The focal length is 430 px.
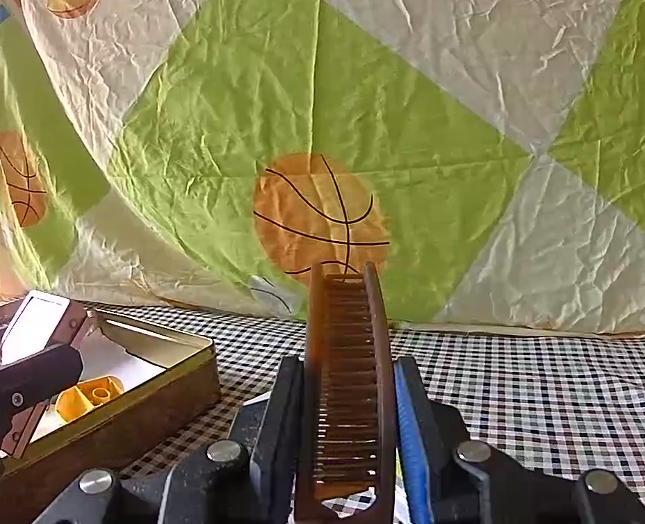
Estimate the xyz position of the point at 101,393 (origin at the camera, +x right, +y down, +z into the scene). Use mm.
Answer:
(-155, 91, 260)

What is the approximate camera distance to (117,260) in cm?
56.6

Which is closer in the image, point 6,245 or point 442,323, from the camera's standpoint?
point 442,323

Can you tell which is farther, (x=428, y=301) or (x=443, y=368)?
(x=428, y=301)

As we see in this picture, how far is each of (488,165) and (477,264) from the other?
106 mm

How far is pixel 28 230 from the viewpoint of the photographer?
0.568 metres

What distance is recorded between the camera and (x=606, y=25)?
341mm

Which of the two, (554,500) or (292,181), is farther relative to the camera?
(292,181)

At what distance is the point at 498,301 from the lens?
0.439 meters

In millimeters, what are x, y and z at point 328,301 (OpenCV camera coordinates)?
(2, 12, 136)

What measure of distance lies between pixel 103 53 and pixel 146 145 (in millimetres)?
162

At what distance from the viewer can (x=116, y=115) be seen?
49.5cm

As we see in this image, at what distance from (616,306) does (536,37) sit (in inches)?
12.28

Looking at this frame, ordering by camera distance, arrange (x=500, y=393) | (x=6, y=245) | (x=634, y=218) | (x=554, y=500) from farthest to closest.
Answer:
(x=6, y=245) > (x=634, y=218) > (x=500, y=393) > (x=554, y=500)

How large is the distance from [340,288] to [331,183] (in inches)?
12.77

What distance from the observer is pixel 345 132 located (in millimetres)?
436

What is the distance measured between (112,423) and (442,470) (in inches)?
9.25

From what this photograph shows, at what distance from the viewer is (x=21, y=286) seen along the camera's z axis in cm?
63.8

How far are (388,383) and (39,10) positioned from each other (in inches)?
29.74

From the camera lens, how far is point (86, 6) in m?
0.474

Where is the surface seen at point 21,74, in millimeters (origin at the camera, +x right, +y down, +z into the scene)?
(-507, -310, 532)

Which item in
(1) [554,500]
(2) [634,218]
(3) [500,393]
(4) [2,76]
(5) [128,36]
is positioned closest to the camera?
(1) [554,500]

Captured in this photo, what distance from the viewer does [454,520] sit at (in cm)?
6.2
